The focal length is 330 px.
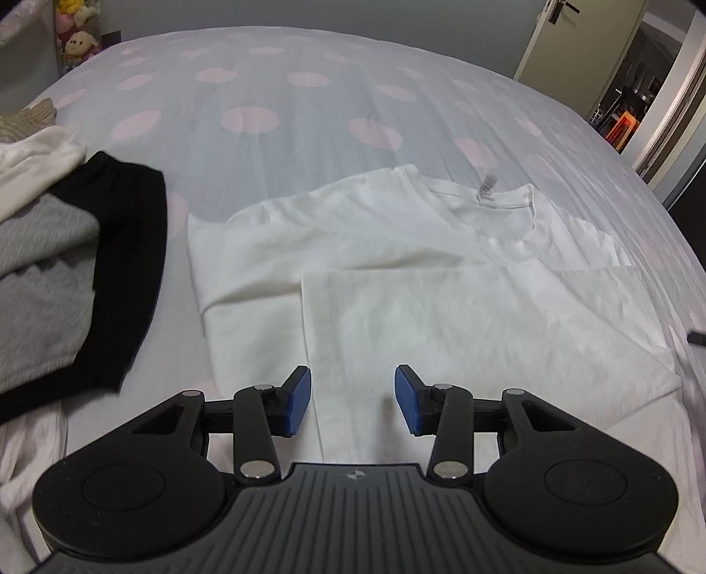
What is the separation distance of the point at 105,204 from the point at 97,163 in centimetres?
6.6

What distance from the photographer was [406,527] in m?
0.046

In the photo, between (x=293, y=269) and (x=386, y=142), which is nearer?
(x=293, y=269)

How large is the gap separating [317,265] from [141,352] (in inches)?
5.00

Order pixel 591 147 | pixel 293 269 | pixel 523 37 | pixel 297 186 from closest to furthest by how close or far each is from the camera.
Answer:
pixel 293 269 → pixel 297 186 → pixel 591 147 → pixel 523 37

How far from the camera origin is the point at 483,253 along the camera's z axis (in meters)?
0.279

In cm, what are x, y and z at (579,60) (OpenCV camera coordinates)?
(134.7, -140.5, 123.3)

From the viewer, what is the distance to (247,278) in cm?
19.2

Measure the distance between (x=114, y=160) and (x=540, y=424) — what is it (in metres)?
0.348

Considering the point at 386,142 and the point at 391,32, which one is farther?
the point at 391,32

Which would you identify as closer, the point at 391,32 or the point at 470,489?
the point at 470,489

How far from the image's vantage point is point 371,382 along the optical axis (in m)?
0.181

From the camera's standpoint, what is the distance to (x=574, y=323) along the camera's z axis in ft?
0.840

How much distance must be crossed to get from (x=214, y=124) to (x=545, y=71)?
195.7cm

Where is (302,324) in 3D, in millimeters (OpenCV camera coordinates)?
(-31, 18, 193)

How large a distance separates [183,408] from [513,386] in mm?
197

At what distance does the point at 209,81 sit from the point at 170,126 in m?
0.156

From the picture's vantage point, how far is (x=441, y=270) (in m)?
0.249

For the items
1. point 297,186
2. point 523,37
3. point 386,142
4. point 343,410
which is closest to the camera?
point 343,410

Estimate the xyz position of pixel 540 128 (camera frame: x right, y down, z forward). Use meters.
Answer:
(0.419, -0.375, 0.586)

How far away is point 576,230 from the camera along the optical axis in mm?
355

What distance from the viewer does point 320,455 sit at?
15.2 centimetres

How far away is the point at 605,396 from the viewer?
0.712ft
